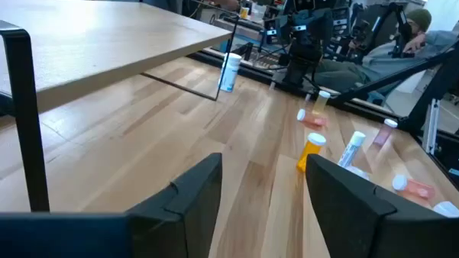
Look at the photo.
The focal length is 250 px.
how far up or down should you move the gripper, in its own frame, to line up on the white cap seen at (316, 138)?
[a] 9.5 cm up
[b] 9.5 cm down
[b] 9.5 cm down
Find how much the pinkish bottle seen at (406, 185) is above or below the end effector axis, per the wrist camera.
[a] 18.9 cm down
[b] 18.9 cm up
[a] 18.9 cm down
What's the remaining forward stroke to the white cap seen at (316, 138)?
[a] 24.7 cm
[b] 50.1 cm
[a] 24.7 cm
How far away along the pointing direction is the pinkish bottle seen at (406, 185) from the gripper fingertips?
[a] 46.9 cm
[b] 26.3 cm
[b] 26.3 cm
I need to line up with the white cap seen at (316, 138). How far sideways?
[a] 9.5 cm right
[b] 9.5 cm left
[a] 9.5 cm right
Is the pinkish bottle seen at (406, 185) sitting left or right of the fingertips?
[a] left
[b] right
[b] right
